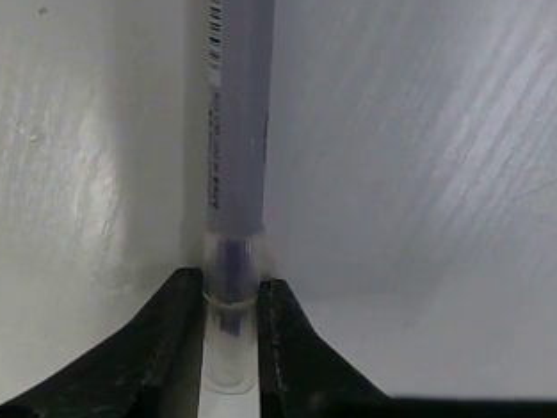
The point at <513, 27> appears at a camera distance of 129 millimetres.
The depth of the point at <161, 271> is 149 millimetres.
Comparing the point at <24, 70> with the point at <424, 257>, the object at greater depth is the point at <424, 257>.
The photo places the point at <121, 63> at a depth of 129 millimetres.
